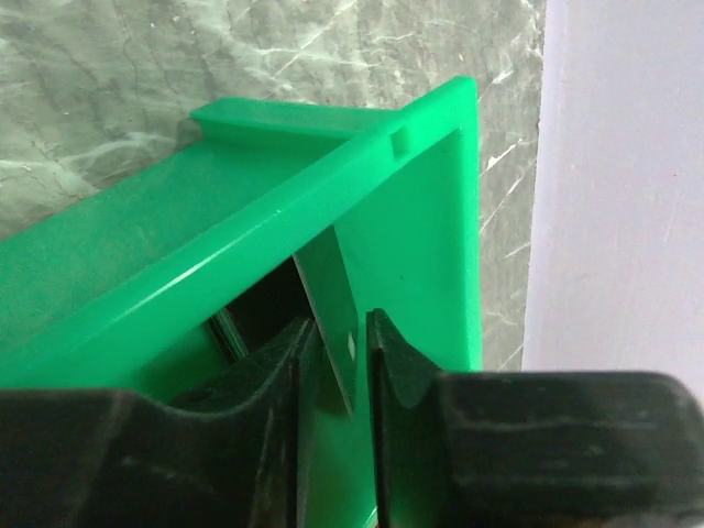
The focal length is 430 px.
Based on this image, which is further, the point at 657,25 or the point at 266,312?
the point at 657,25

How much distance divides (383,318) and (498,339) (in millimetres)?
355

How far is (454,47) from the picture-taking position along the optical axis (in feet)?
0.798

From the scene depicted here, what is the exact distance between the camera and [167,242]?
0.282ft

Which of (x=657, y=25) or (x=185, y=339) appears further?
(x=657, y=25)

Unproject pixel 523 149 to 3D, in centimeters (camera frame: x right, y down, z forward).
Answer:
(13.6, -9.4, 36.0)

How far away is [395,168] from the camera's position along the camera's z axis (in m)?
0.093

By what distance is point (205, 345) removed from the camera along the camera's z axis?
6.35 inches

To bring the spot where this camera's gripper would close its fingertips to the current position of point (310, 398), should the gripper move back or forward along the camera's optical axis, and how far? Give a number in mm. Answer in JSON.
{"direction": "back", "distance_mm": 26}

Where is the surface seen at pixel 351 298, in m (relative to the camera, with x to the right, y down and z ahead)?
(-0.004, 0.016, 0.186)

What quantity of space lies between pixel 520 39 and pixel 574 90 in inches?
3.72

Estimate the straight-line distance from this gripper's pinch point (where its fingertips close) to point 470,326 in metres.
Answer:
0.044

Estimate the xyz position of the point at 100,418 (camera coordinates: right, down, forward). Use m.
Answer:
(-0.020, 0.012, 0.032)

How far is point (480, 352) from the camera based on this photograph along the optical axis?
0.173m

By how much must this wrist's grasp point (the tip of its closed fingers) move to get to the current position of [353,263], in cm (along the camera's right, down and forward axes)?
(0.0, -1.6, 2.7)

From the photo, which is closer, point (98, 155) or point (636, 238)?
point (98, 155)

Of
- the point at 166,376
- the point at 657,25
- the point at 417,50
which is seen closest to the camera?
the point at 166,376

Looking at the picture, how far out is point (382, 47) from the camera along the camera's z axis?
7.75 inches

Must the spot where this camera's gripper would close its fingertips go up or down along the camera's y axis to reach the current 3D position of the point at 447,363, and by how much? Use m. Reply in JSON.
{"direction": "down", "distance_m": 0.025}

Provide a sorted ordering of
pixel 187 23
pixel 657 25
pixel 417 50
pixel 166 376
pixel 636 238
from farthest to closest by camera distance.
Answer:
pixel 636 238 → pixel 657 25 → pixel 417 50 → pixel 166 376 → pixel 187 23

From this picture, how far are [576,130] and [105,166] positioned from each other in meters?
0.384

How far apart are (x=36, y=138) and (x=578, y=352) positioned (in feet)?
1.775

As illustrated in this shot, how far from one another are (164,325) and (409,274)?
10.7 cm

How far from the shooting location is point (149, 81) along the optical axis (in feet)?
0.410

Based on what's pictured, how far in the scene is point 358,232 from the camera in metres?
0.162

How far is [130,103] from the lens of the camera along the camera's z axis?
0.123 m

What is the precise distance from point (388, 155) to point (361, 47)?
0.119 m
